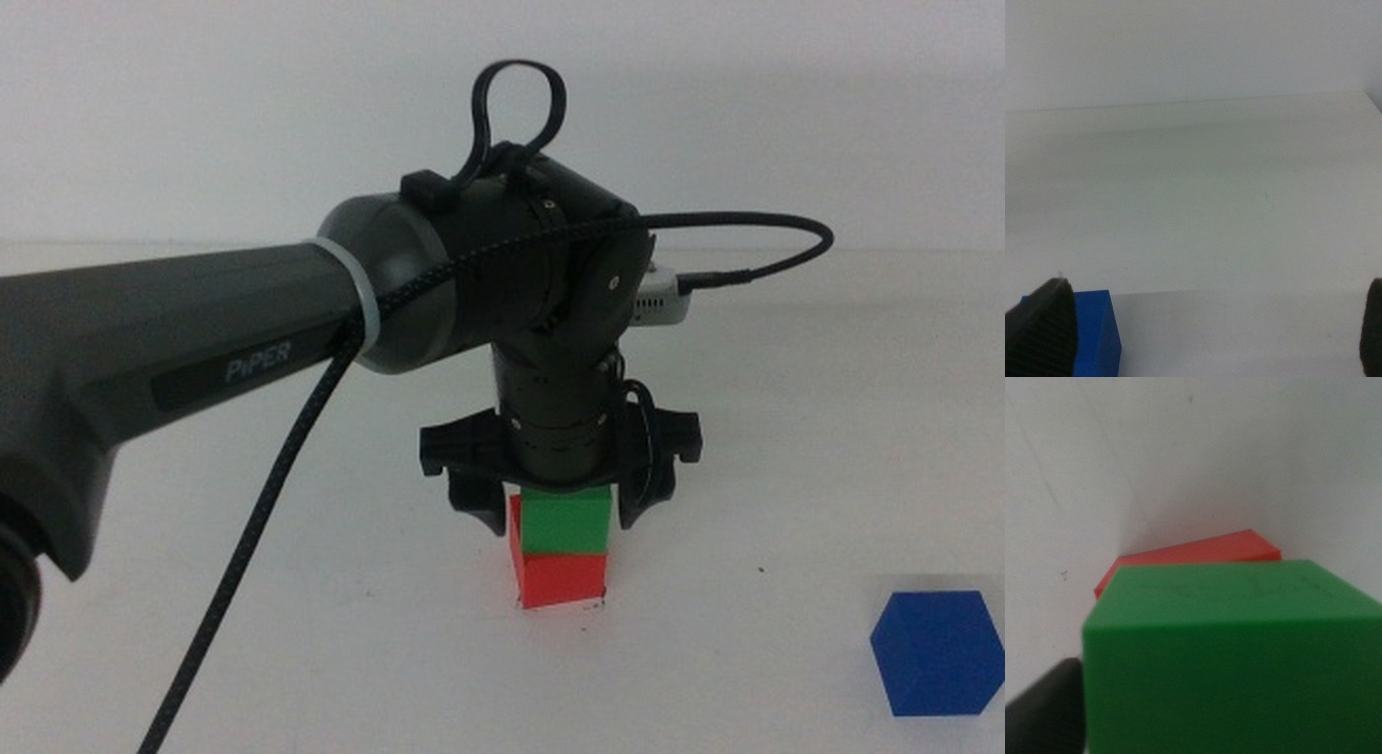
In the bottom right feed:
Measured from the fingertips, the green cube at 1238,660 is 30 mm away.
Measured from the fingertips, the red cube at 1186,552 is 59 mm away.
